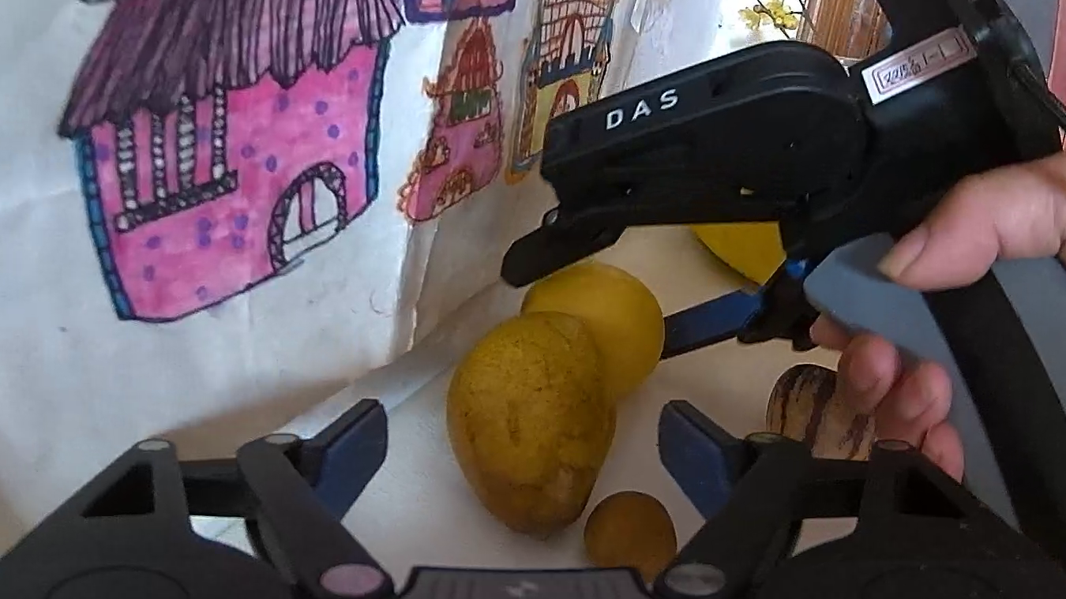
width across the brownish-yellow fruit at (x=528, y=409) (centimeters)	4.8
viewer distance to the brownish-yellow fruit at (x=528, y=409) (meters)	0.157
